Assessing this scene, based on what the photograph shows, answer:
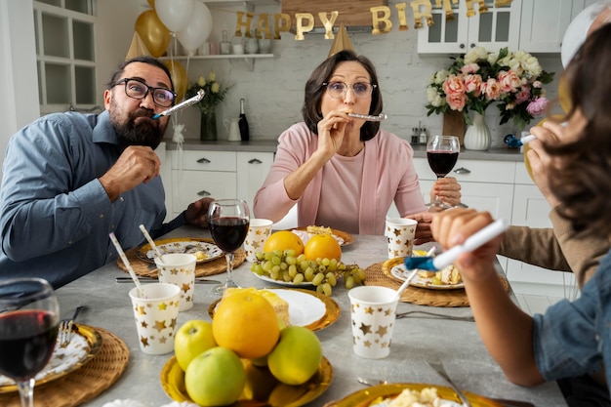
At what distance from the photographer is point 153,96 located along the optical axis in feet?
6.11

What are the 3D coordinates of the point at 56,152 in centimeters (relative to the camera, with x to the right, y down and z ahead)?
(-73, -15, 158)

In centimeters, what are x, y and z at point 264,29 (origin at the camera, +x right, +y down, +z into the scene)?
(-30, -130, 405)

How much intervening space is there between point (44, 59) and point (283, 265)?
312 cm

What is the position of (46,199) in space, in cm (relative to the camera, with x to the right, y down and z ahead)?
(-69, -1, 144)

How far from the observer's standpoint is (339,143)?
6.62 feet

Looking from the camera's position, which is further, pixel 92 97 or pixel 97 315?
pixel 92 97

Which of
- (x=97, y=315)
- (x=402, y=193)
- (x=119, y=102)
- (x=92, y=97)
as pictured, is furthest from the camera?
(x=92, y=97)

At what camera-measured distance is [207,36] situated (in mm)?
4121

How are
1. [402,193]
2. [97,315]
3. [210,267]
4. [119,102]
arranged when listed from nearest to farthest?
1. [97,315]
2. [210,267]
3. [119,102]
4. [402,193]

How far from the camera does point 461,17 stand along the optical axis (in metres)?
3.64

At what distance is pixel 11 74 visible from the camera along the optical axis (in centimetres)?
314

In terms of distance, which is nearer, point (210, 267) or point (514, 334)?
point (514, 334)

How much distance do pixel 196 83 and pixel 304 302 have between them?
3.66 metres

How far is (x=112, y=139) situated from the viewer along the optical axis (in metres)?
1.75

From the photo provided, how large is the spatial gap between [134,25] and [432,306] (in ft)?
13.4

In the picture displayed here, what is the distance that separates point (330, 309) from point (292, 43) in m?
3.55

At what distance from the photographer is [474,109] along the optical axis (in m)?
3.66

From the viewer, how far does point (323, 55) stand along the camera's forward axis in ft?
14.0

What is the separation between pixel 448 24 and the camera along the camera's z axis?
3.71 metres

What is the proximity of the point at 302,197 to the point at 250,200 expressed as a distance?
72.8 inches

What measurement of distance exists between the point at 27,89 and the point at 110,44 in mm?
1233

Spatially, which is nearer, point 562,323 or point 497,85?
point 562,323
